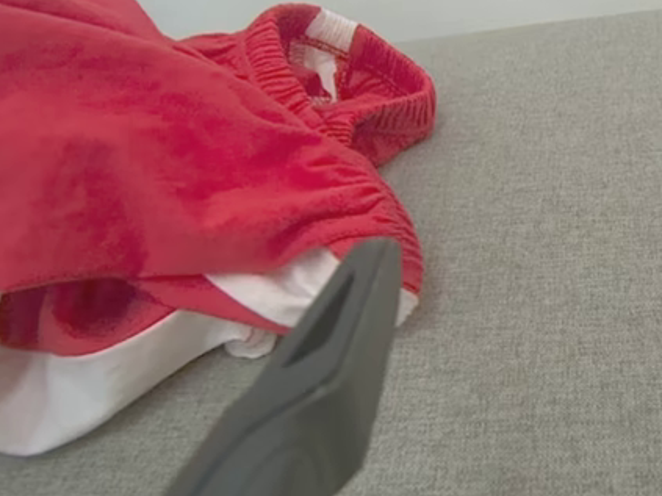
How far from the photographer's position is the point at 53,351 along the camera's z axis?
22.8 cm

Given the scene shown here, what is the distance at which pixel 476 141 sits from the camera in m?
0.298

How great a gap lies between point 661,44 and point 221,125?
8.71 inches

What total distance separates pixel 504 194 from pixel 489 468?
0.109m

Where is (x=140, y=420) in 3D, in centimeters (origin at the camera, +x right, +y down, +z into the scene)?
(-4.9, 4.7, 23.4)

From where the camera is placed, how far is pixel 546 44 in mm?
370

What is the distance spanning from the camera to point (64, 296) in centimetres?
22.6

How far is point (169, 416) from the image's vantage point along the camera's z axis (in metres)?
0.231

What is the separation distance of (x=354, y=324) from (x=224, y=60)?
0.740 feet

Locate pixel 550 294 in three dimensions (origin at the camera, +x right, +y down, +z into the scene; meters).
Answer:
(0.062, 0.014, 0.216)

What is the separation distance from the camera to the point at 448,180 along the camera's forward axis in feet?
0.918

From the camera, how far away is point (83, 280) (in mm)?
228

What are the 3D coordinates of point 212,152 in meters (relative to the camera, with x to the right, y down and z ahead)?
(-0.029, -0.025, 0.216)

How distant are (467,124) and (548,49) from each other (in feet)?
0.287

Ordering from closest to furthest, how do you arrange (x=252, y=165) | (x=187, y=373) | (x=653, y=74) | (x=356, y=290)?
1. (x=356, y=290)
2. (x=252, y=165)
3. (x=187, y=373)
4. (x=653, y=74)

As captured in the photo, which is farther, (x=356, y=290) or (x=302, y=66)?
(x=302, y=66)

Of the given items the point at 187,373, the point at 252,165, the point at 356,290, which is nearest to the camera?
the point at 356,290

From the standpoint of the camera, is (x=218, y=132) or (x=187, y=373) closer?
(x=218, y=132)

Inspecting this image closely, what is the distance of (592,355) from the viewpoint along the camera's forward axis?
193 millimetres

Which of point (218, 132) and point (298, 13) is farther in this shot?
point (298, 13)

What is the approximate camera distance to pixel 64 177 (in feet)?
0.693

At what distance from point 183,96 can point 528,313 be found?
10.8 cm

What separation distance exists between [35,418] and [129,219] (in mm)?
61
